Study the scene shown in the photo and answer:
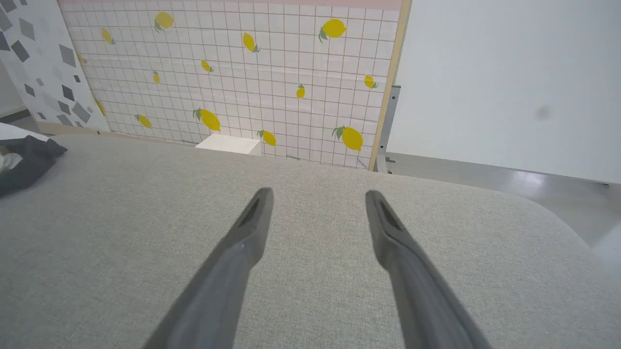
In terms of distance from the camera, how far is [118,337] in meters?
0.185

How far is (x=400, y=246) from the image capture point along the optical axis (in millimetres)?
78

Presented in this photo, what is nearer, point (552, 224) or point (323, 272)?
point (323, 272)

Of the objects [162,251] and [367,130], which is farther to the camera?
[367,130]

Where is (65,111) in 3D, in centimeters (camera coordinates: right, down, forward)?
(-123.4, -31.6, 115.1)

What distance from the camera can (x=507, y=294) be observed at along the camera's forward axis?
0.807ft

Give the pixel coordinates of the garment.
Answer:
(23, 155)

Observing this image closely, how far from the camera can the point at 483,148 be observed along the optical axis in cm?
102.2

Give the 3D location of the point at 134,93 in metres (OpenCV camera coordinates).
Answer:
(-0.765, -0.351, 1.021)

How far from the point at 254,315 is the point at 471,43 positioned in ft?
3.480

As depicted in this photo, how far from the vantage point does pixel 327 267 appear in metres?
0.254

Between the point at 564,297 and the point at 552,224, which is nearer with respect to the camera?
the point at 564,297

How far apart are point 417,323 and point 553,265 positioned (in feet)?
1.170

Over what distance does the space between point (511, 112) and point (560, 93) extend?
0.168 meters

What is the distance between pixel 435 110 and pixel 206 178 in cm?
95.0

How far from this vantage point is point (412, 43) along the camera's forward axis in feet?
2.859

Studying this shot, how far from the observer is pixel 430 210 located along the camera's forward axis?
354 mm

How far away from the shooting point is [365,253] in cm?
27.3
